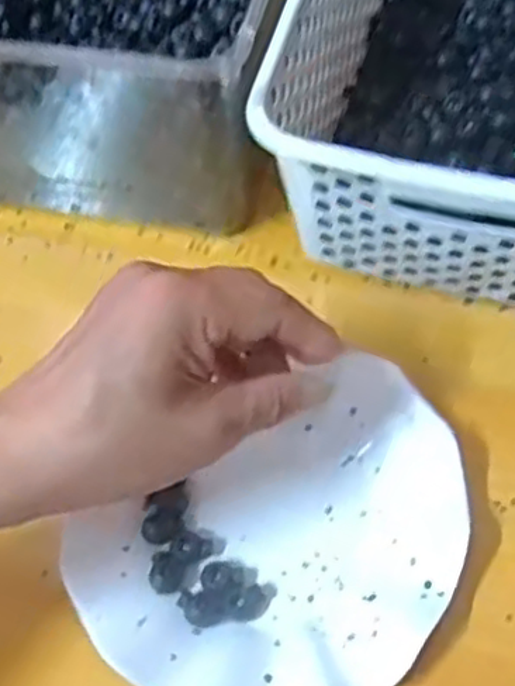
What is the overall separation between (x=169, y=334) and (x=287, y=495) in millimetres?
146

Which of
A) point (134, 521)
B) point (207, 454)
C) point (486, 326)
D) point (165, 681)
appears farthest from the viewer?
point (486, 326)

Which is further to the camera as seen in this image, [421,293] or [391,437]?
[421,293]

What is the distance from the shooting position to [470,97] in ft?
1.527

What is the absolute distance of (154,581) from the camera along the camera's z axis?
386 mm

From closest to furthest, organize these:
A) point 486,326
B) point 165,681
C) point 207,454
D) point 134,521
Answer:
1. point 207,454
2. point 165,681
3. point 134,521
4. point 486,326

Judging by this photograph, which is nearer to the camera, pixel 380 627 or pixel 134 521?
pixel 380 627

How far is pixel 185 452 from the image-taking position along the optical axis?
314 millimetres

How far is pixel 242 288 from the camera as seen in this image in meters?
0.311

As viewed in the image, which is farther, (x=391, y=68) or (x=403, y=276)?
(x=391, y=68)

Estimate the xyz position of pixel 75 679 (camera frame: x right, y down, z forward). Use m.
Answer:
(-0.084, 0.156, 0.386)

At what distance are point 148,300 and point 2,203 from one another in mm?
263

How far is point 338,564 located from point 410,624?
47 mm

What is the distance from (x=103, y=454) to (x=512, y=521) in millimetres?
206

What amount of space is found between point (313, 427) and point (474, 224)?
0.128 metres

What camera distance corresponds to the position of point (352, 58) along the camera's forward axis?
52.1 centimetres

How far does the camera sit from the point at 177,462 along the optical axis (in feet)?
1.032

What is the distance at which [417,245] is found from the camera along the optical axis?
1.361ft

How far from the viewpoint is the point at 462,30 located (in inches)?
20.62

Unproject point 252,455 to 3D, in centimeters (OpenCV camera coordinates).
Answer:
(-0.2, 5.8, 42.9)

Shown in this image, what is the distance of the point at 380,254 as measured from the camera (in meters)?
0.436

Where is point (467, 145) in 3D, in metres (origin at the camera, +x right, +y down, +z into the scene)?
(0.112, -0.104, 0.450)

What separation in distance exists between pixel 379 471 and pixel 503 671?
0.353ft
